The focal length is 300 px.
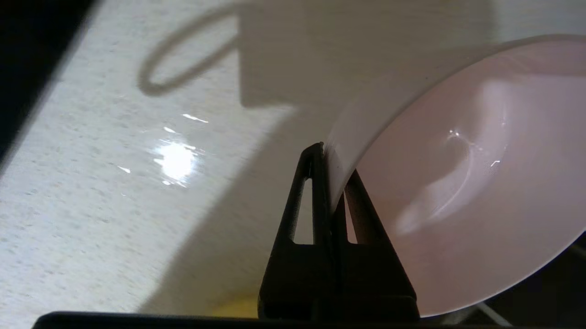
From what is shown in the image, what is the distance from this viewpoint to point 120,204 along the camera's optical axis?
226 millimetres

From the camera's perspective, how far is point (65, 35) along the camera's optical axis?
0.18 metres

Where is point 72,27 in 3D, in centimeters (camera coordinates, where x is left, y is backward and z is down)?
(13.4, -17.9, -8.6)

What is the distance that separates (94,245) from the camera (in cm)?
23.5

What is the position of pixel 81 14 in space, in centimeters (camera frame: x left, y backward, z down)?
(12.8, -17.8, -9.3)

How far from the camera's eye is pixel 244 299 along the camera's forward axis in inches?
10.66

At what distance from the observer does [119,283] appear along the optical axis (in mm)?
249

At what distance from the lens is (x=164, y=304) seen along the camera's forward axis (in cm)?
26.0

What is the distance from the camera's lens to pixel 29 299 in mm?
237

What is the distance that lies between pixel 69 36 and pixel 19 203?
127mm

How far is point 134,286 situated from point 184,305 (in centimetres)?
4.5

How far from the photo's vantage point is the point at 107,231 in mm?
233

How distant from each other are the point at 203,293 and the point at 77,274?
0.10 meters

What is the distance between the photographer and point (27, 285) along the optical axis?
0.23 m

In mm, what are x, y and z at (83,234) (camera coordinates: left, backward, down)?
(164, -230, 52)
